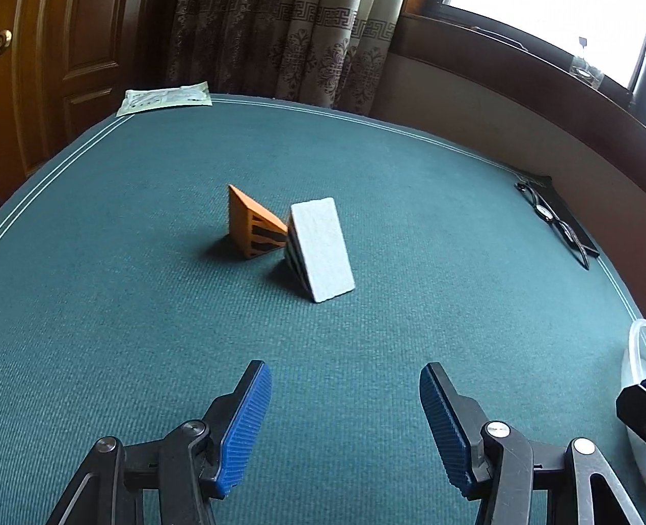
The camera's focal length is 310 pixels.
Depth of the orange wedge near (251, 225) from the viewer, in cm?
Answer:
18.1 cm
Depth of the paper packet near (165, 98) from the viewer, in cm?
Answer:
39.0 cm
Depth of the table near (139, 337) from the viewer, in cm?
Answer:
14.3 cm
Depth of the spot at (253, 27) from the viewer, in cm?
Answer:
60.4 cm
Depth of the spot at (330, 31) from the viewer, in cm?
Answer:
53.6 cm
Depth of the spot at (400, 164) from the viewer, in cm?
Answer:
36.0 cm
